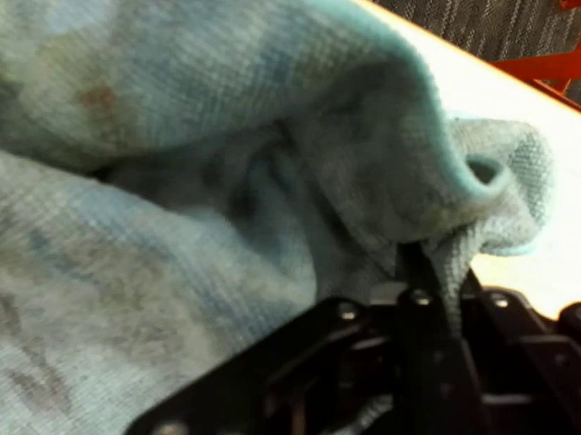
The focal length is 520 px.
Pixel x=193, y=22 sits 12.3 centimeters from the camera.
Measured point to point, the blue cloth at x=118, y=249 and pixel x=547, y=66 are 85.6 centimeters apart.
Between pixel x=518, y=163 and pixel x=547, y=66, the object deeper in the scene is pixel x=547, y=66.
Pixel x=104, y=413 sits 15.1 centimeters from the camera.
